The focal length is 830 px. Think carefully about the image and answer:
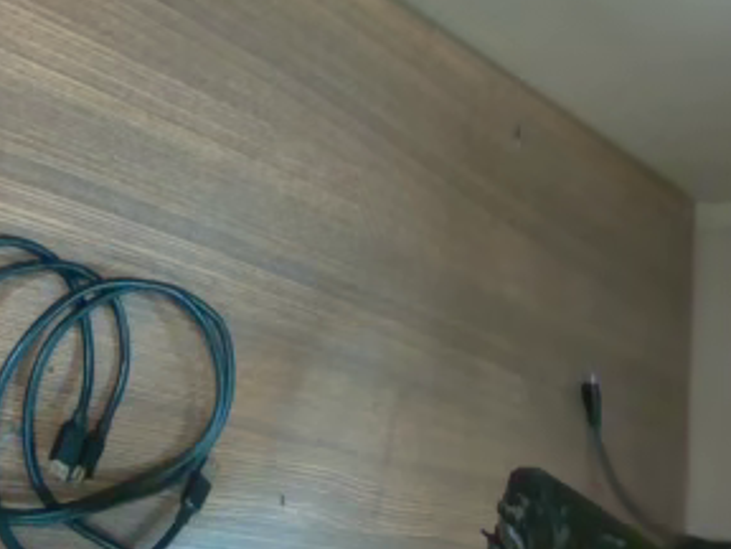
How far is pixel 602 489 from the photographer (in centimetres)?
82.7

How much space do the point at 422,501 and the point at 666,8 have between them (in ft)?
1.30

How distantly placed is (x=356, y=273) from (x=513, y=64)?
265 millimetres

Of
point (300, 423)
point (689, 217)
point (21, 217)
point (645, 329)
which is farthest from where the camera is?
point (689, 217)

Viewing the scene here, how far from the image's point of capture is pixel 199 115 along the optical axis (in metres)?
0.49

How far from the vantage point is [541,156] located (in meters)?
0.78

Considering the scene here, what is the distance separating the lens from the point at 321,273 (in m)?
0.56

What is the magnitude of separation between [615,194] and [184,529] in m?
0.58

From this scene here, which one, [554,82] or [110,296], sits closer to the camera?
[110,296]

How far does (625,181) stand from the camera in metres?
0.90

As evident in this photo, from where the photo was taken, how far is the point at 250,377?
0.52 metres

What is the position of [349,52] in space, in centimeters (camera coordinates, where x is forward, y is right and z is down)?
(59.5, -1.3, -16.0)

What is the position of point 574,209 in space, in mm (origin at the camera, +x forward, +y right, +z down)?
(817, 189, -62)

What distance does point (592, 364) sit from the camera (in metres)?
0.83

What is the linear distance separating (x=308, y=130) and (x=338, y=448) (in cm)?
21.6

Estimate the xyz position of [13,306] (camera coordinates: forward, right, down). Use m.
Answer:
(0.398, -0.179, 0.017)

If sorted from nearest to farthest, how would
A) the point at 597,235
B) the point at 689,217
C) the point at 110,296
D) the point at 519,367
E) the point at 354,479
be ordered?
1. the point at 110,296
2. the point at 354,479
3. the point at 519,367
4. the point at 597,235
5. the point at 689,217

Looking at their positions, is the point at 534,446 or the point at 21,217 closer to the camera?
the point at 21,217

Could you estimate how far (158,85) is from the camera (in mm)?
469

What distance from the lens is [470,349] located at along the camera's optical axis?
689 mm

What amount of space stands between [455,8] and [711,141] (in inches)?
13.11

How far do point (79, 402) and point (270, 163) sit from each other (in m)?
0.20

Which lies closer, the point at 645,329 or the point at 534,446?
the point at 534,446
